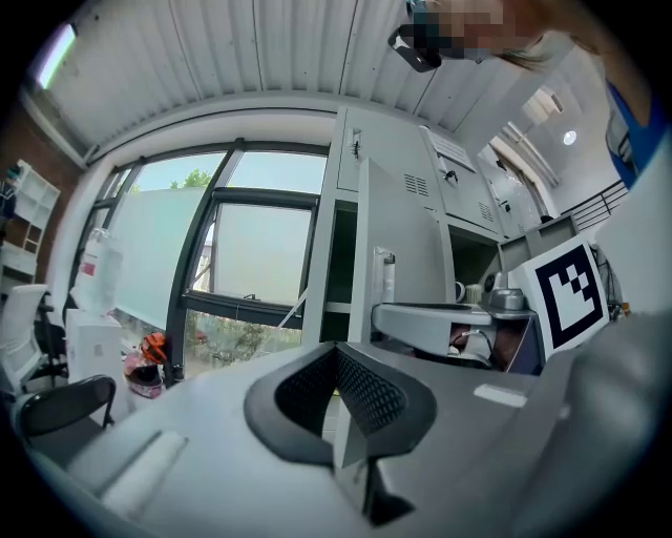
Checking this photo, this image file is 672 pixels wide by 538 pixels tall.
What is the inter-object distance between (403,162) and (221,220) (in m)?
1.395

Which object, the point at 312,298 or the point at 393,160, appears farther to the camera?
the point at 393,160

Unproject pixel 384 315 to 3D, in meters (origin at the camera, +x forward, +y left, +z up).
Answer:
(0.153, -0.050, -0.050)

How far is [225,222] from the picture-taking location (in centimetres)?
114.9

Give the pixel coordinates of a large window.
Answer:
[221, 263]

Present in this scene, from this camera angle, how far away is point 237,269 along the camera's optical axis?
3.663 ft

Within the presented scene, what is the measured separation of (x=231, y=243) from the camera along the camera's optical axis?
3.728 feet

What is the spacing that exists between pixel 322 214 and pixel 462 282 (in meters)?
0.606

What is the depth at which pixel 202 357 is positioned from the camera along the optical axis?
3.306ft

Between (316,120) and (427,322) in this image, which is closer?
(427,322)

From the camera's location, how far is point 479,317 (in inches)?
3.71

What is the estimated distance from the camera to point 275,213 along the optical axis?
1210 mm

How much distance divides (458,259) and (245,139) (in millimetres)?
2047

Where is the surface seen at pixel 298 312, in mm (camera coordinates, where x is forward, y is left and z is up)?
(920, 223, -280)

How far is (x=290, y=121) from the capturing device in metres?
1.104

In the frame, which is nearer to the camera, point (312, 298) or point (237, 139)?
point (312, 298)

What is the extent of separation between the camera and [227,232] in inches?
44.94

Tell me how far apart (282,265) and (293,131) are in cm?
126.9
